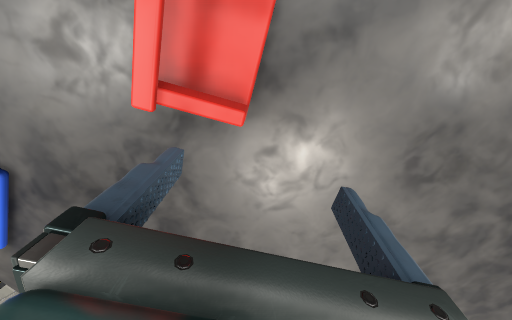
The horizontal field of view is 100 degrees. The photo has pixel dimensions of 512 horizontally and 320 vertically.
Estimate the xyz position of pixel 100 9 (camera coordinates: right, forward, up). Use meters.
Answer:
(-0.132, 0.182, 0.128)

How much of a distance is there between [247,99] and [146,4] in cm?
9.9

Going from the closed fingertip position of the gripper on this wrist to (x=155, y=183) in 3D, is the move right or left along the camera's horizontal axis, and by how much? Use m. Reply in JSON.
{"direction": "left", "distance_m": 0.054}

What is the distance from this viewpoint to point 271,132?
22.1 cm

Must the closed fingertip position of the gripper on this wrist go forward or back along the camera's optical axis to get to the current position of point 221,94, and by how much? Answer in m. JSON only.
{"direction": "forward", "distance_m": 0.047}

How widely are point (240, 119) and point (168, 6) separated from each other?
0.108 meters

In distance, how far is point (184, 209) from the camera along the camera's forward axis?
0.264m

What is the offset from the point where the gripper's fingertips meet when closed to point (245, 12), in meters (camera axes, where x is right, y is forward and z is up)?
(-0.012, 0.021, 0.133)

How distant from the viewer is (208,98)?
0.179 m

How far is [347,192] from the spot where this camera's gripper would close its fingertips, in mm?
59

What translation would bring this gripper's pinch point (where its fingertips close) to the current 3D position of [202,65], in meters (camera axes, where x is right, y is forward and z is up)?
(-0.051, 0.038, 0.098)

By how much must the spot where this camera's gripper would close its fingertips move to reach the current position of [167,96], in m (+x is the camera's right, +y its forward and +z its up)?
(-0.073, 0.016, 0.064)

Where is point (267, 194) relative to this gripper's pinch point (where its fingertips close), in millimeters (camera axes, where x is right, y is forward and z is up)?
(10, 99, -26)

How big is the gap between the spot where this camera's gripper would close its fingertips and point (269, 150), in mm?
81

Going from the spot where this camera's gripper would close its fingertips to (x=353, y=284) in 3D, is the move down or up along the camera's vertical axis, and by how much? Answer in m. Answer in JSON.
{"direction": "down", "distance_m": 0.021}

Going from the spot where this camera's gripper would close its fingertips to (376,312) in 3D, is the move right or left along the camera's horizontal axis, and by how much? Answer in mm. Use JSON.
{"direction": "right", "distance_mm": 27}

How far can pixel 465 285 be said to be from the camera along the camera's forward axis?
30.1 cm

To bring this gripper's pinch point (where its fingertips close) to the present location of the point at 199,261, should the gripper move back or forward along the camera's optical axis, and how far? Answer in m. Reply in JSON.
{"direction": "back", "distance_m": 0.096}

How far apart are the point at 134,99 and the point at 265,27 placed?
12.0cm

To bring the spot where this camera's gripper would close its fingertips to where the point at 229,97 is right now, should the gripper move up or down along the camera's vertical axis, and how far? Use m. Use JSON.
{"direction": "up", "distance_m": 0.073}
